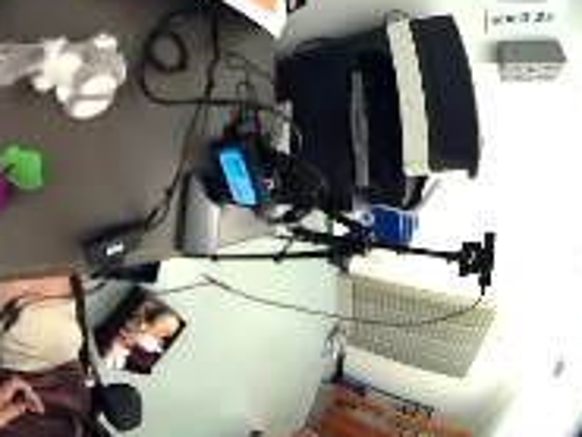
Where along the depth axis is point (136,102), counting from the camera? (in inches) Answer in JSON. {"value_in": 11.3}
Checking: how far is point (353,190) from my camera right now? (in inches) Answer in JSON. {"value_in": 32.0}
Camera distance of point (61,29)? (in inches) Answer in JSON. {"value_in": 6.3}
From where this photo was taken, how far away is point (168,92)? (in inches) Answer in JSON. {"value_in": 12.8}
Which lies at the greater depth: point (190,196) or point (168,124)? Answer in JSON. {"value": "point (190,196)"}
How far do you reckon point (353,190) is from point (136,102)? (in inches) Answer in JSON. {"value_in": 27.5}
